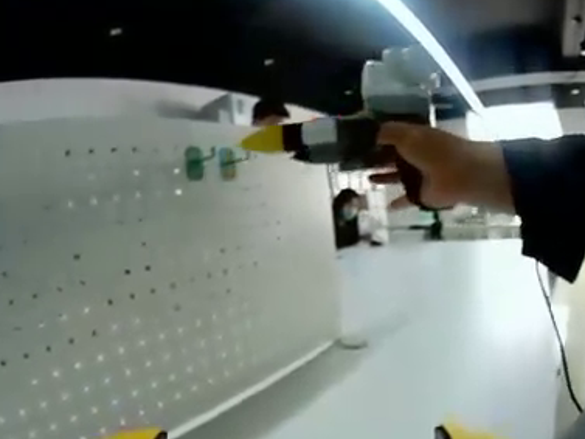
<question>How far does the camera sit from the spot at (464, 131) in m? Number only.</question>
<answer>4.78</answer>
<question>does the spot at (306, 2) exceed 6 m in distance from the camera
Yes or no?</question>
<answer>No.</answer>
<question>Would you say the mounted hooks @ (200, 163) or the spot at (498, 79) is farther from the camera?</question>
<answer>spot at (498, 79)</answer>
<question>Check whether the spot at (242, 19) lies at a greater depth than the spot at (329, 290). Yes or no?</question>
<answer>Yes.</answer>
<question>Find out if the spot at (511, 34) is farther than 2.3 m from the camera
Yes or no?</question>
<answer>Yes.</answer>
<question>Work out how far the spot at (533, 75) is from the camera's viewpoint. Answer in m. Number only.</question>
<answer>3.48</answer>
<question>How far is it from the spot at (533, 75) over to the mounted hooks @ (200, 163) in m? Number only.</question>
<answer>5.15</answer>
